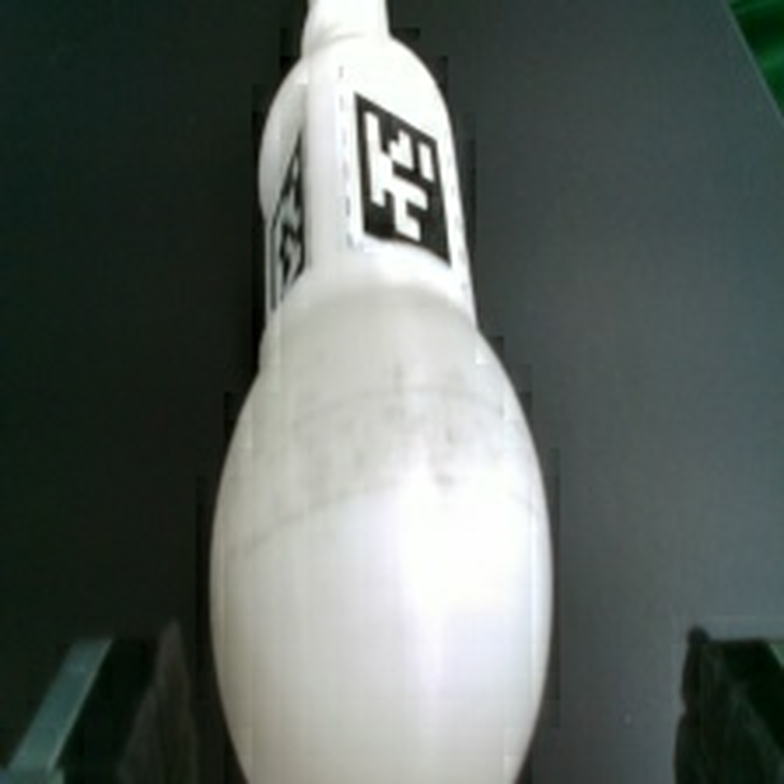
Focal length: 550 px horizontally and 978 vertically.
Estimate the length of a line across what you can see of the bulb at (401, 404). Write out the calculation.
Real size ≈ 4.4 cm
Edge pixels: (246, 404), (516, 404)
Size in the image = 516 - 246 = 270 px
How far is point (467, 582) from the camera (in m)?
0.077
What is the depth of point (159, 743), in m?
0.074
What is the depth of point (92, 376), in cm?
14.4
